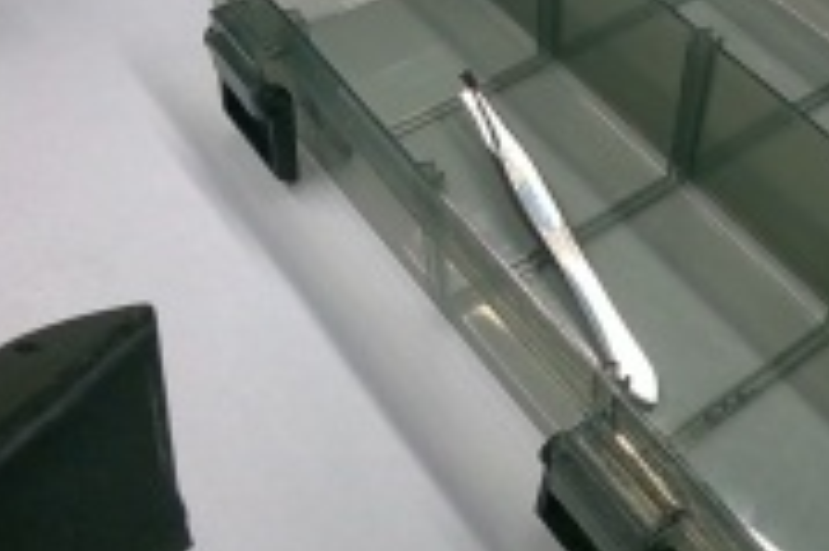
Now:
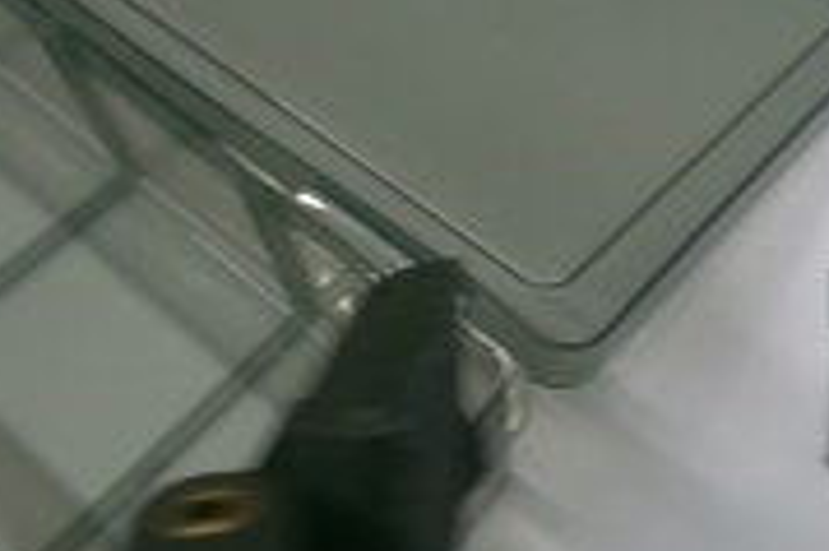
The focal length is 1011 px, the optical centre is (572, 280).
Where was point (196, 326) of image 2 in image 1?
out of view
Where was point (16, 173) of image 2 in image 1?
[778, 51]
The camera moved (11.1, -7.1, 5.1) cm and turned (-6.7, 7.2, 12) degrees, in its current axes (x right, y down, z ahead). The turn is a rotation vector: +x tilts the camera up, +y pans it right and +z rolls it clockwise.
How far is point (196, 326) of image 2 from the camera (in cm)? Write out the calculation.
Same point in image 1: out of view, so can't triangulate
Depth ~ 17.7 cm
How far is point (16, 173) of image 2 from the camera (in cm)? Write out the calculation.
Same point in image 1: (778, 51)
Lens distortion: small
Corrected for the turn = (778, 51) rotated by (6.7, -7.2, -12) degrees = (589, -98)
Shift in x = 589 - 16 = 573 px
Pixels from centre = 589 - 572 = 17 px
Depth = (focal length * move right - pixels from centre * move ahead) / shift = (1011 * 11.1 - 17 * 5.1) / 573 = (11222.1 - 86.7) / 573 = 11135.4 / 573 = 19.4 cm
